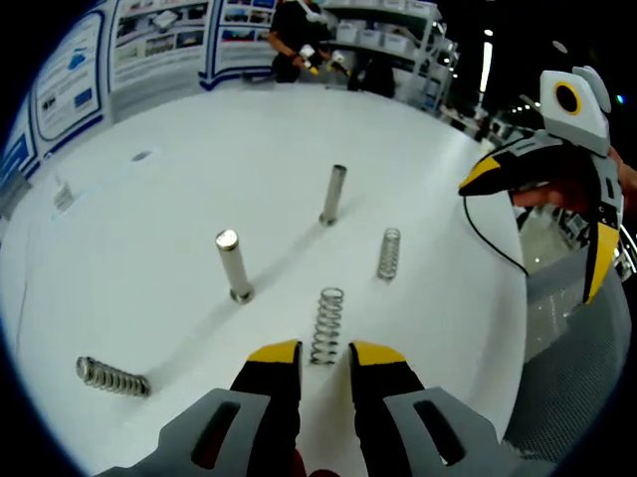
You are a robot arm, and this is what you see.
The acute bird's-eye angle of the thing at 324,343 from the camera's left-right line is 81 degrees.
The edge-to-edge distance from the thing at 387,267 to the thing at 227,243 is 10 cm.
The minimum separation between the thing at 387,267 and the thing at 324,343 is 3 cm.
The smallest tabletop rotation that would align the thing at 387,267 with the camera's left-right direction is 71 degrees.
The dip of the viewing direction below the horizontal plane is 47 degrees.
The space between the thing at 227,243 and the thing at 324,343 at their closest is 5 cm.
